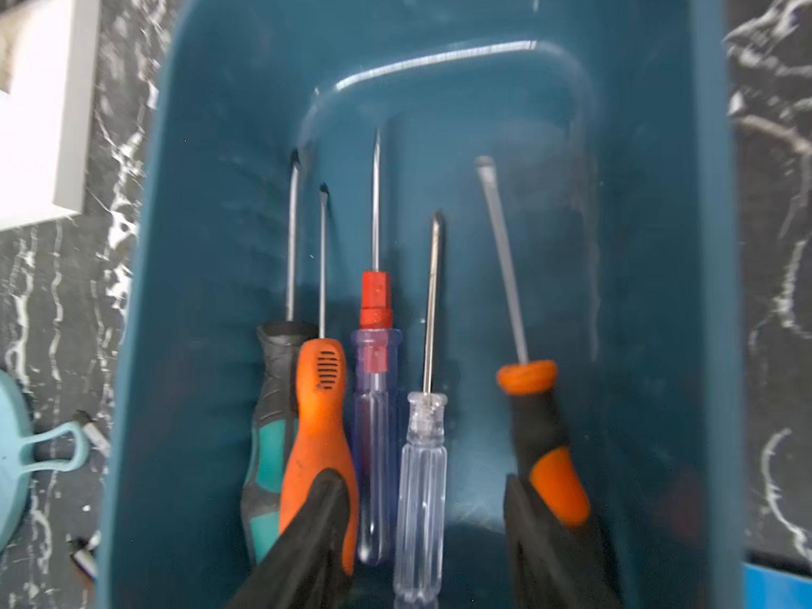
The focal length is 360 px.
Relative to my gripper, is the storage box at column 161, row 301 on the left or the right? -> left
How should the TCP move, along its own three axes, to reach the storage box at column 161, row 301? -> 9.4 cm to the left; 2.9 cm up; 4.9 cm forward
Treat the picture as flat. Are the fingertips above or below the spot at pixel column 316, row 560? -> Above
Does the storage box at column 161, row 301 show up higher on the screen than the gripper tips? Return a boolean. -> True
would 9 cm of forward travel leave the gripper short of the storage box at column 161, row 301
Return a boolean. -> False
